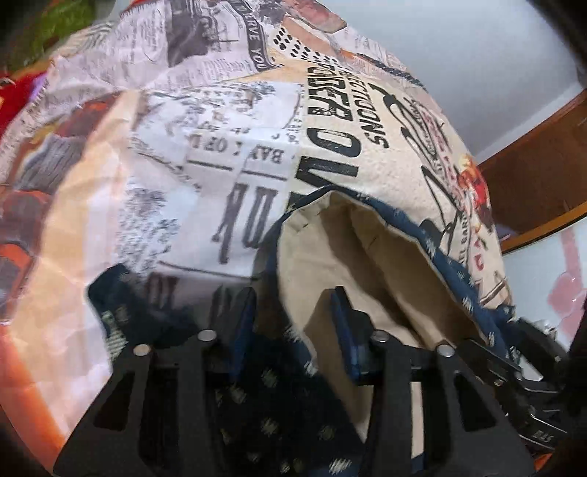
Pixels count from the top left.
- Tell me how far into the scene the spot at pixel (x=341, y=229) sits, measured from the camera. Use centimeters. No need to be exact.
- 13 centimeters
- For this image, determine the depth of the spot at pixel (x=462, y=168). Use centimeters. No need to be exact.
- 31 centimeters
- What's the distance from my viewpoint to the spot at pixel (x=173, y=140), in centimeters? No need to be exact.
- 13 centimeters
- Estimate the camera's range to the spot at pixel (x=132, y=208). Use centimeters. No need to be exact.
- 13 centimeters
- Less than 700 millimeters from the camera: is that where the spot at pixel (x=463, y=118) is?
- No
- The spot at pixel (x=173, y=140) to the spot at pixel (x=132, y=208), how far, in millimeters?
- 57 millimeters
